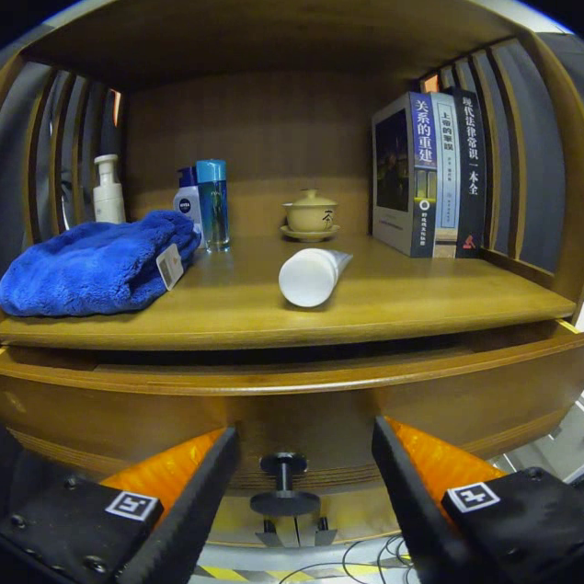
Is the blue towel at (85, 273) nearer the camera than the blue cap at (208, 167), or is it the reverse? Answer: the blue towel
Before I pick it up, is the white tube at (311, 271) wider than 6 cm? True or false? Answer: false
